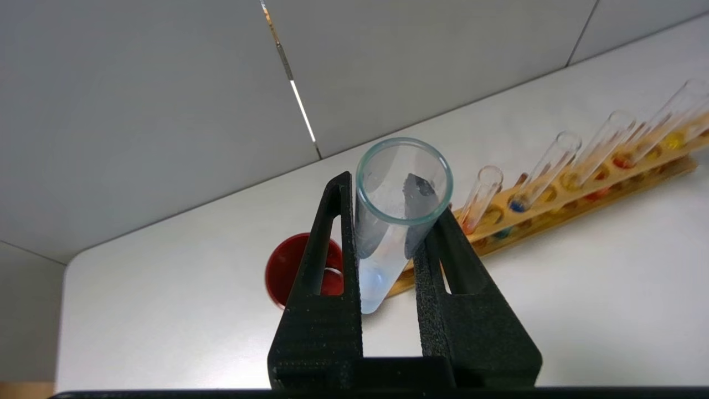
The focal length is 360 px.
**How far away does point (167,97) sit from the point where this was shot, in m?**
0.368 meters

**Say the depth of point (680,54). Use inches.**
20.8 inches

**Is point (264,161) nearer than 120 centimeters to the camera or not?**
yes

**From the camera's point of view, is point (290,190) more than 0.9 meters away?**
no

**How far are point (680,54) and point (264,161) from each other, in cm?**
63.2 centimeters

